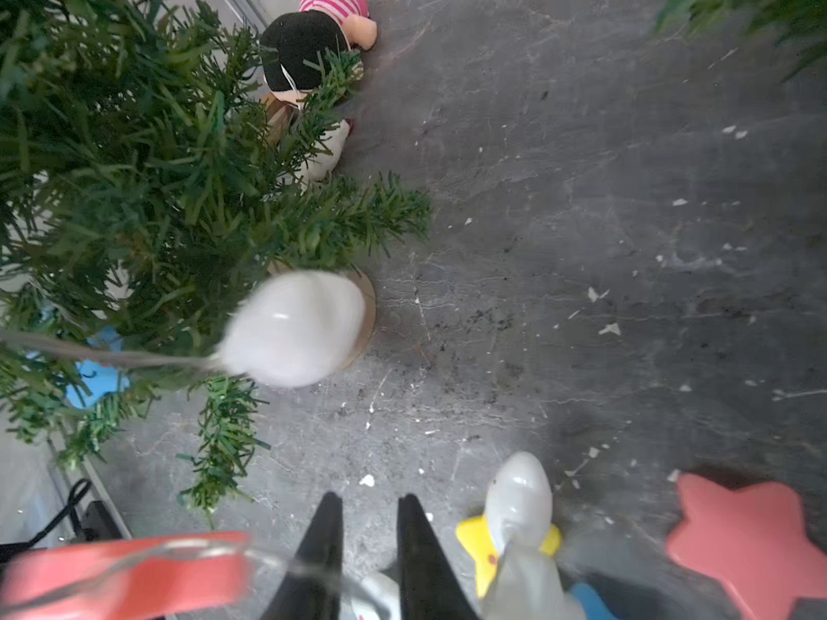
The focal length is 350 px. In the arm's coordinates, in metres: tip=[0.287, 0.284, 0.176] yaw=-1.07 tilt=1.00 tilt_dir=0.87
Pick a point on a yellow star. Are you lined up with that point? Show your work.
Yellow star: at (472, 530)
Spot straight below the gripper: (489, 498)
Error right in the picture ≈ -0.018 m
Error up in the picture ≈ -0.018 m
Picture right, in the arm's axes = (cos(yaw), sin(yaw)) = (cos(-1.07), sin(-1.07)) = (0.480, -0.877)
Picture up, in the arm's axes = (-sin(yaw), cos(yaw)) = (0.877, 0.480)
Move = error right × picture right + error up × picture up = -0.018 × (0.480, -0.877) + (-0.018) × (0.877, 0.480) = (-0.024, 0.007) m
Target = tip + move = (0.287, 0.284) + (-0.024, 0.007) = (0.263, 0.291) m
Distance to move = √((-0.024)² + 0.007²) = 0.025 m
Lined up (within 0.02 m)? 0.025 ≥ 0.02, so no
